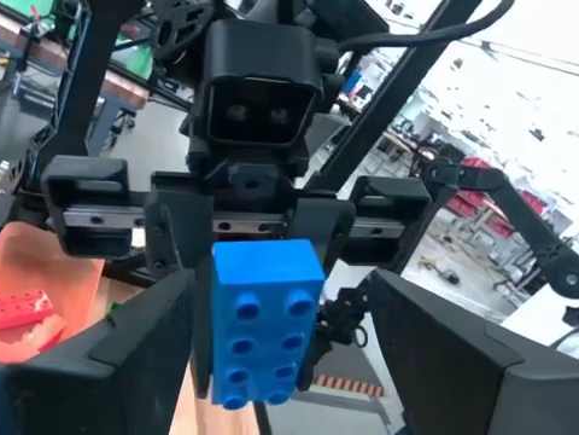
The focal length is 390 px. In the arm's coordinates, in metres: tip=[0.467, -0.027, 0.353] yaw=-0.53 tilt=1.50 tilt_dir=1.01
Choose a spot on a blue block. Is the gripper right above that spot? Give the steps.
Blue block: at (269, 276)
Going straight down, the gripper lands at: (283, 300)
Offset right in the picture ~ -0.005 m
Offset up in the picture ~ 0.005 m
Picture right, in the arm's axes = (cos(yaw), sin(yaw)) = (cos(-0.53), sin(-0.53)) = (0.863, -0.506)
Picture up, in the arm's axes = (-sin(yaw), cos(yaw)) = (0.506, 0.863)
Move = offset right * picture right + offset up * picture up = -0.005 * (0.863, -0.506) + 0.005 * (0.506, 0.863) = (-0.002, 0.007) m
Goal = tip + move = (0.467, -0.027) + (-0.002, 0.007) = (0.465, -0.020) m
Distance to move = sqrt((-0.002)**2 + 0.007**2) = 0.007 m
Lined up (within 0.02 m)? 0.007 < 0.02, so yes
